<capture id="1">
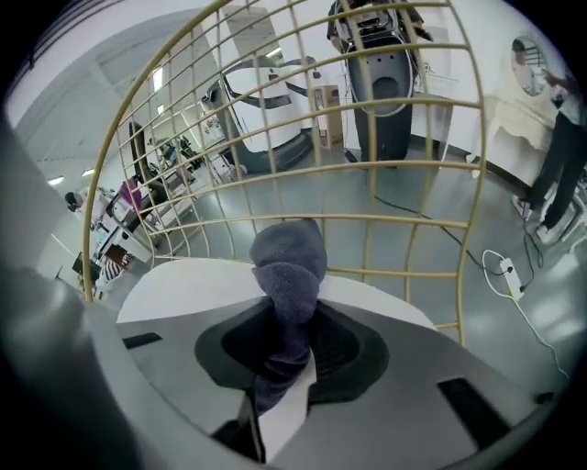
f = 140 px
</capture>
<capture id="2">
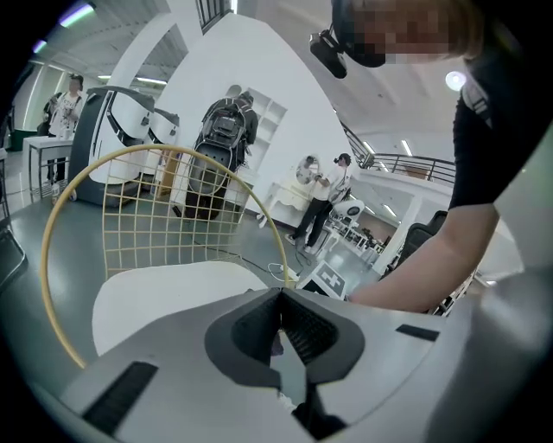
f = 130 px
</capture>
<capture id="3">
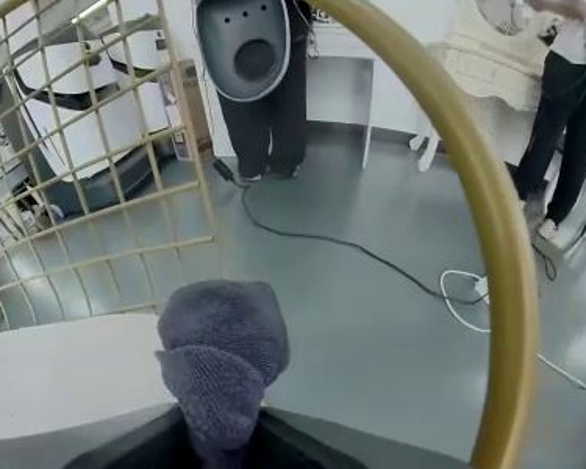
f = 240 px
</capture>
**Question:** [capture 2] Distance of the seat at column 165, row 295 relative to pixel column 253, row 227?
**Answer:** 1.66 m

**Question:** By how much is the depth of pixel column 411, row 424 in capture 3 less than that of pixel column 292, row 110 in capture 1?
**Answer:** 0.69 m

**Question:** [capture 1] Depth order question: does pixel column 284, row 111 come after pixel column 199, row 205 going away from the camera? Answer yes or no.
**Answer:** no

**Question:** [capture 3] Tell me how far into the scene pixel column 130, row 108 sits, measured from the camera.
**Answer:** 1.25 m

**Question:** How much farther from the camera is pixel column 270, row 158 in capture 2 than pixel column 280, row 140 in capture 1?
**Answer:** 0.82 m

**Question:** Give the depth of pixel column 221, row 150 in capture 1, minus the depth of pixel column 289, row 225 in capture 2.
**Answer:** -0.83 m

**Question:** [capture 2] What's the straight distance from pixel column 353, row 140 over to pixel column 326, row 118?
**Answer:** 2.76 m

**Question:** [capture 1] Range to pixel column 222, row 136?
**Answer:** 1.54 m

